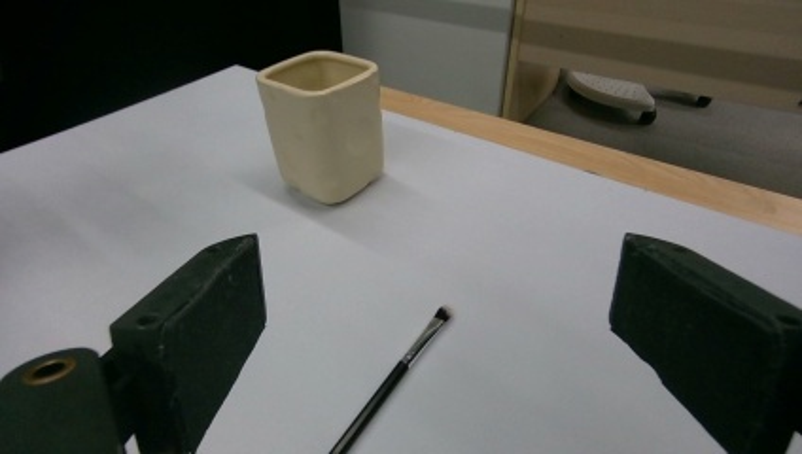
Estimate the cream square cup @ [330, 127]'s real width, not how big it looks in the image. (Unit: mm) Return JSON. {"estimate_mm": 96}
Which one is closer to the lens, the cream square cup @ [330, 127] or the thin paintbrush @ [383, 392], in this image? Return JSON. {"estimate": "thin paintbrush"}
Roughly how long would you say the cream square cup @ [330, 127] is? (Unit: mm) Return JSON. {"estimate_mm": 136}
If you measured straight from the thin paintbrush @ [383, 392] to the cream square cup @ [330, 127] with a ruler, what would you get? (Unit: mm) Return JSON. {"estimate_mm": 194}
